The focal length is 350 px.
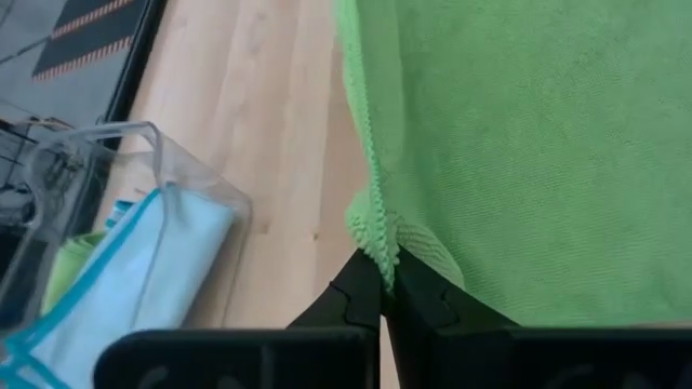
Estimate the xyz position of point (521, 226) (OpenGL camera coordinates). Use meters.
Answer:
(0.105, -0.017, -0.211)

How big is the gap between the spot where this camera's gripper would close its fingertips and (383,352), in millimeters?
138

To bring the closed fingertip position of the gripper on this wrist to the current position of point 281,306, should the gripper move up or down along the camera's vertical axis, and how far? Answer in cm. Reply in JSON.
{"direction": "down", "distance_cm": 6.3}

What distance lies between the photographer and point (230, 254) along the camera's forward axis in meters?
0.302

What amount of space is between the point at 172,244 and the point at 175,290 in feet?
0.128

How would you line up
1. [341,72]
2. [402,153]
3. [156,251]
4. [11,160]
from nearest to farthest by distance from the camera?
1. [402,153]
2. [156,251]
3. [341,72]
4. [11,160]

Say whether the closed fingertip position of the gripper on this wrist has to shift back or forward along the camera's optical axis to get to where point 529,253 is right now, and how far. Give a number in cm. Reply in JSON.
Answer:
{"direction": "forward", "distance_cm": 9.5}

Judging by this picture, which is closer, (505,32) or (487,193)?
(487,193)

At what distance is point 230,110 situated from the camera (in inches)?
14.68

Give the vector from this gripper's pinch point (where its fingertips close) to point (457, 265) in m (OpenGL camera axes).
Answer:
(0.057, -0.023, -0.106)

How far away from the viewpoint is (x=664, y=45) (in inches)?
8.23

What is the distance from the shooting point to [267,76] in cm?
36.7

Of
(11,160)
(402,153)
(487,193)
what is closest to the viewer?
(487,193)

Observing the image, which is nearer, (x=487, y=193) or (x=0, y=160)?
(x=487, y=193)

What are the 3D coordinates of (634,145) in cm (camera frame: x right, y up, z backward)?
(16.4, 3.0, -19.9)

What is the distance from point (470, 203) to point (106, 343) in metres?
0.280

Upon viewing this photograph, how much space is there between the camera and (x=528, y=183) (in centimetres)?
21.7

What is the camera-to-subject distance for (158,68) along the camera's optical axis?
18.54 inches

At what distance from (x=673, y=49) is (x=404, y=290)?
24.9cm

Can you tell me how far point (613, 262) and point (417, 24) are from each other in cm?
22.2

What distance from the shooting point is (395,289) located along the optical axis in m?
0.084

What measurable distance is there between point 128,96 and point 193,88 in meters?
0.118

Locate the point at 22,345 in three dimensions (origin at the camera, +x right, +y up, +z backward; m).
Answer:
(-0.241, -0.109, -0.256)

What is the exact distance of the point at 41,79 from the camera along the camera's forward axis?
2746mm

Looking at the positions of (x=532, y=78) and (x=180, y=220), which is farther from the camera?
(x=180, y=220)

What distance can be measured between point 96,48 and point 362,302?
129.59 inches

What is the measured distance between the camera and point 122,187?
407 mm
